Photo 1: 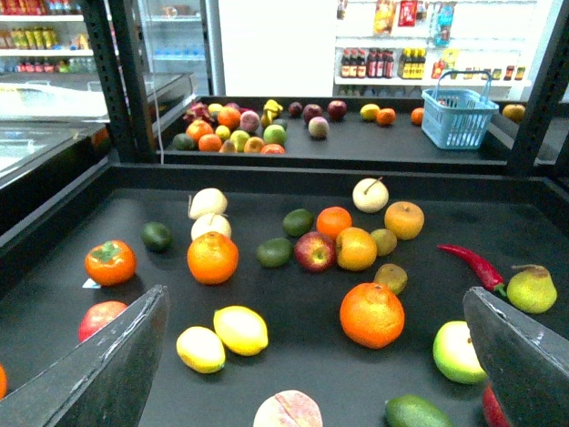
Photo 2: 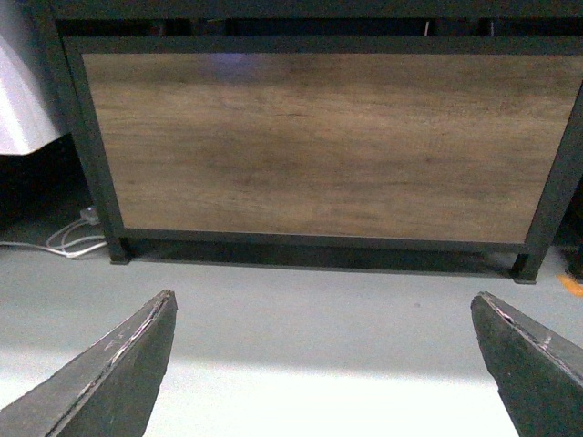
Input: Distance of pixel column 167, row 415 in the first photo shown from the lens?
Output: Approx. 19.8 in.
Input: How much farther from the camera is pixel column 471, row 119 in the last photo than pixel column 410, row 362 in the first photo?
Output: 4.6 in.
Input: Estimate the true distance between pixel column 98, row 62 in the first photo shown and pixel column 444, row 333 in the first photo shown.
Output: Approx. 38.9 in.
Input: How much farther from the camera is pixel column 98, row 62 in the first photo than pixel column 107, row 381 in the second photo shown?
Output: 33.4 in.
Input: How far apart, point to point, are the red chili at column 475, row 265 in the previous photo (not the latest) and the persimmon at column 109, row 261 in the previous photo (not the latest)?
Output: Approx. 28.4 in.
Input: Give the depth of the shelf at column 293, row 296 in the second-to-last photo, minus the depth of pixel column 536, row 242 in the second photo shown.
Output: -4.3 in.
